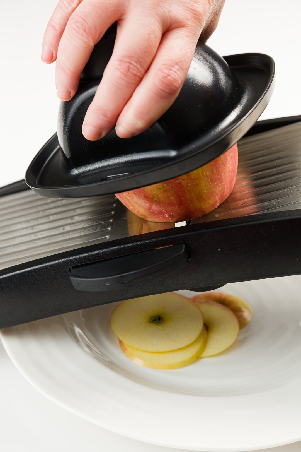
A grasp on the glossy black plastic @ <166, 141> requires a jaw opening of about 9.7 centimeters.
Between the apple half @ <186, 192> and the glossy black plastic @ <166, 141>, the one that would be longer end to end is the glossy black plastic.
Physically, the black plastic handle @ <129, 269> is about 7.5 centimeters in length.
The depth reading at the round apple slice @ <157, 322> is 50.4 centimeters.
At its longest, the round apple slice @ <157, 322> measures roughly 6.7 centimeters.
